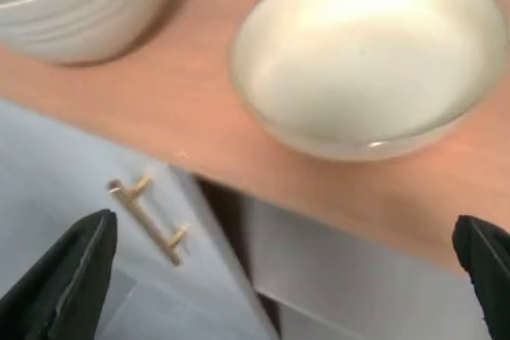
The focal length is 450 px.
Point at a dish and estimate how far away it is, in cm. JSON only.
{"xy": [368, 59], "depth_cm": 26.2}
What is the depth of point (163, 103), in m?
0.278
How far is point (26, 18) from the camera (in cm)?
25.7
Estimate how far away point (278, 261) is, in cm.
56.6
